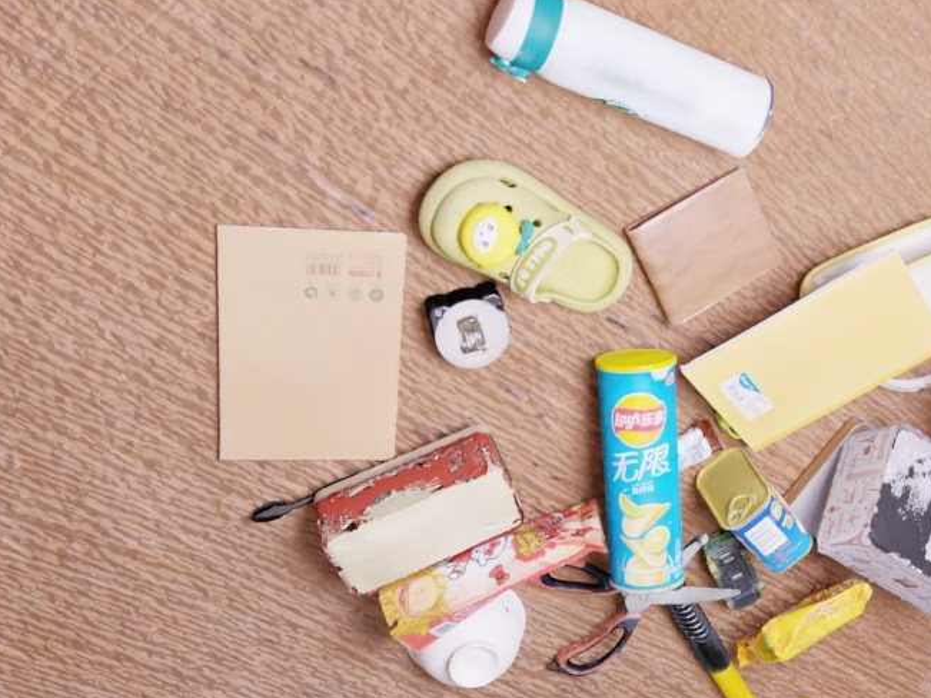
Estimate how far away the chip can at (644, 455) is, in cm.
117.0
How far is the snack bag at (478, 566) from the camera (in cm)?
118.1
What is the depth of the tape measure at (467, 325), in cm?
110.3
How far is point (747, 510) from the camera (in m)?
1.207
